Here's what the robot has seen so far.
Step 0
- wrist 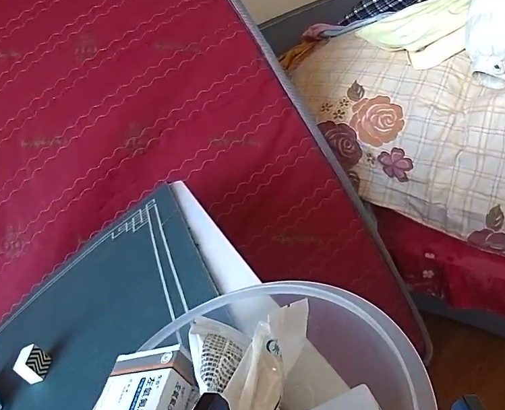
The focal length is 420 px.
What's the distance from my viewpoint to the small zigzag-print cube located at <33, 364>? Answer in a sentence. Relative to the camera, the small zigzag-print cube located at <33, 364> sits at a depth of 39 centimeters.
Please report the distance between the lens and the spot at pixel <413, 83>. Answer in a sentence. The distance between the lens and the spot at pixel <413, 83> is 87 centimeters.
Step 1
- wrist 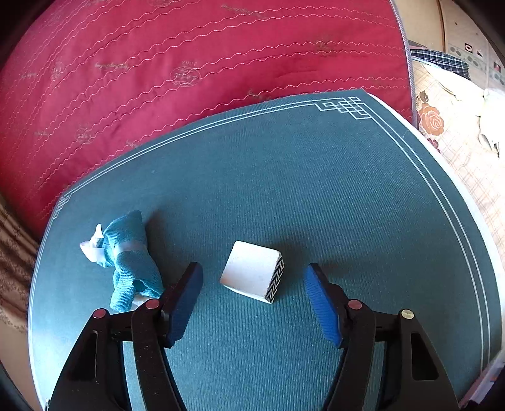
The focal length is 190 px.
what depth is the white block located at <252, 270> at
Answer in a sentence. The white block located at <252, 270> has a depth from the camera of 11 centimeters.
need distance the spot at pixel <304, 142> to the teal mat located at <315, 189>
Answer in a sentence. The vector from the spot at pixel <304, 142> to the teal mat located at <315, 189> has a length of 7 centimeters.
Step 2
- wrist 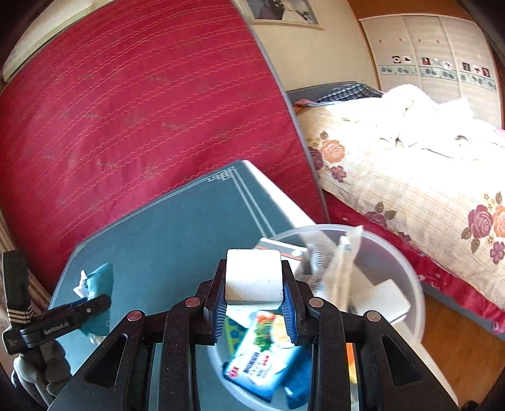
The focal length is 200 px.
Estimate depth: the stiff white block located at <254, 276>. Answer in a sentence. By my estimate, the stiff white block located at <254, 276> is 10 centimeters from the camera.
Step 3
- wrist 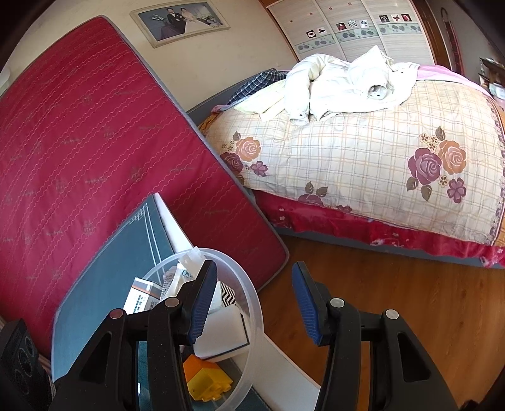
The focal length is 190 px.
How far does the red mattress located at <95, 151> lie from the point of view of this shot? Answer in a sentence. Along the camera's viewing axis, the red mattress located at <95, 151> is 57 centimeters out.
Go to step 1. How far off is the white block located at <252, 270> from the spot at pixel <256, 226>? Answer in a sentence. The segment joining the spot at pixel <256, 226> and the white block located at <252, 270> has a length of 6 centimeters.
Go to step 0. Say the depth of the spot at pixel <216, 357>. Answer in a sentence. The spot at pixel <216, 357> sits 21 centimeters from the camera.
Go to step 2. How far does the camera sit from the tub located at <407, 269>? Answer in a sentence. The estimated depth of the tub located at <407, 269> from the camera is 15 centimeters.
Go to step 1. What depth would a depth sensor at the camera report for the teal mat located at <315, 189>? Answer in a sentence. The z-distance from the camera to the teal mat located at <315, 189> is 17 centimeters.
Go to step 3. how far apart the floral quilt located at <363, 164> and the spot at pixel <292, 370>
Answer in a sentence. The 3D distance between the floral quilt located at <363, 164> and the spot at pixel <292, 370> comes to 69 centimeters.
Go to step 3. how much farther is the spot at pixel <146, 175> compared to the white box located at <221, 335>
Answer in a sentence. The spot at pixel <146, 175> is farther from the camera than the white box located at <221, 335> by 54 centimeters.
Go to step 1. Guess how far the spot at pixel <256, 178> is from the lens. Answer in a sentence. The estimated depth of the spot at pixel <256, 178> from the camera is 19 centimeters.
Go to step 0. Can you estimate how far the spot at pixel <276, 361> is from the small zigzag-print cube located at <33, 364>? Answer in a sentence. Going straight from the small zigzag-print cube located at <33, 364> to the spot at pixel <276, 361> covers 34 centimeters.
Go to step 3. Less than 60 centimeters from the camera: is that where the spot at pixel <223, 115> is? No
